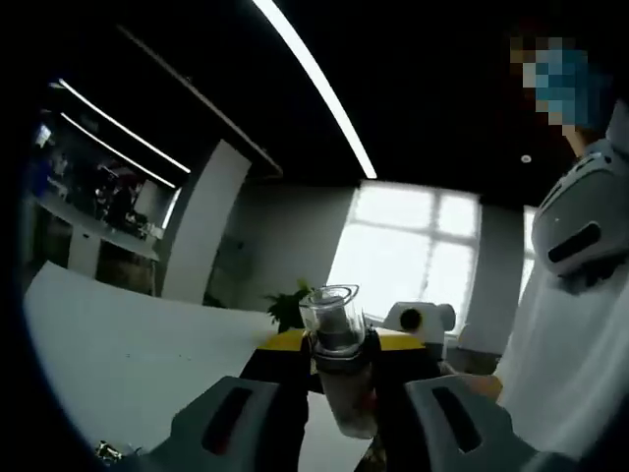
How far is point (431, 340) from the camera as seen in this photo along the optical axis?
0.601 feet

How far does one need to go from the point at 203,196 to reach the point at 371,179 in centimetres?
232.4

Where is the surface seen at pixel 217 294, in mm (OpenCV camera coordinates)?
(-2035, 893, 3106)

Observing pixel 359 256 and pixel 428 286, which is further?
pixel 359 256

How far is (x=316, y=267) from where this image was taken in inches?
106.20

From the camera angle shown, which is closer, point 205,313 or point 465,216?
point 205,313

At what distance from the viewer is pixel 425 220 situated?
93.27 inches

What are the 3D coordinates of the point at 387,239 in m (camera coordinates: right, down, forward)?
(0.636, -0.040, 2.488)

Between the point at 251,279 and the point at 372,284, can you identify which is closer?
the point at 372,284

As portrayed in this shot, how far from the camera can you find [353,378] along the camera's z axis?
0.316 ft

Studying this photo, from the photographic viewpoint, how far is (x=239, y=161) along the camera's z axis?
2676 mm

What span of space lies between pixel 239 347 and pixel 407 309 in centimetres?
84.1

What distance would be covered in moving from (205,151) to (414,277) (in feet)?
10.737

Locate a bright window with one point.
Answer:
[417, 251]

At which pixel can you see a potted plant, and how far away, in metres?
(292, 307), 1.039 metres

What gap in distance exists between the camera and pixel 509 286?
5.599ft

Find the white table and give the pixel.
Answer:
(128, 355)

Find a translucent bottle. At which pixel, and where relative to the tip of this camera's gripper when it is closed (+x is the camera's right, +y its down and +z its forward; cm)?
(340, 369), offset (0.5, 1.6, -2.9)

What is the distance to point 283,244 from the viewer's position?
2974 mm

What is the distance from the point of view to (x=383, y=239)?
2508 millimetres

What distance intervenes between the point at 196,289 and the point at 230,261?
2.871 feet
